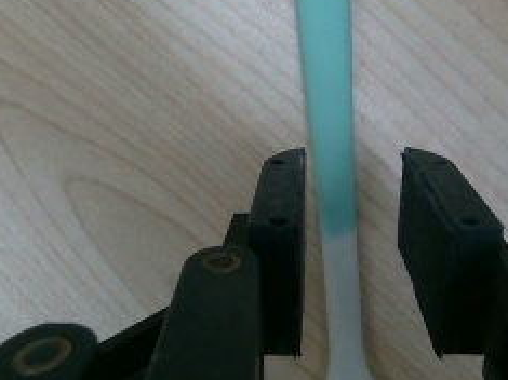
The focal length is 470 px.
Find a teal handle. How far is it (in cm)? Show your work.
Pixel: (336, 145)
Endpoints: (303, 68), (351, 66)
Apparent span = sqrt((351 - 303)^2 + (68 - 66)^2) = 48 px
True span: about 1.3 cm
Depth = focal length * true span / apparent span = 470 * 1.3 / 48 = 12.7 cm
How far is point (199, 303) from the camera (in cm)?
6.2
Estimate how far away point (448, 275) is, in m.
0.075
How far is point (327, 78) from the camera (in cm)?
12.5
